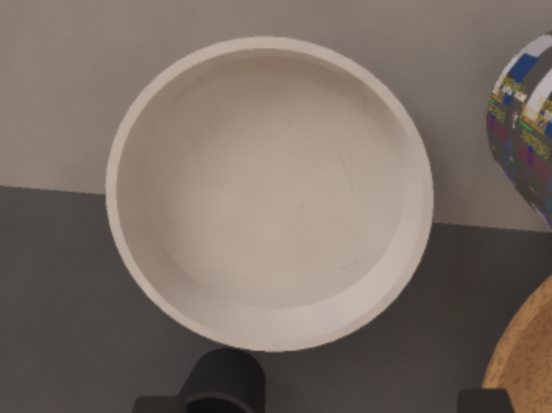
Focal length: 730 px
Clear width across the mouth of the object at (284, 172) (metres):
0.106
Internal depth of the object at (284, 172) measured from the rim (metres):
0.020
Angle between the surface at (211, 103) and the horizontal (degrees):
0
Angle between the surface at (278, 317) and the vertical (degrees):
15
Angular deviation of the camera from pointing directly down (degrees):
18
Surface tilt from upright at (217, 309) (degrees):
14
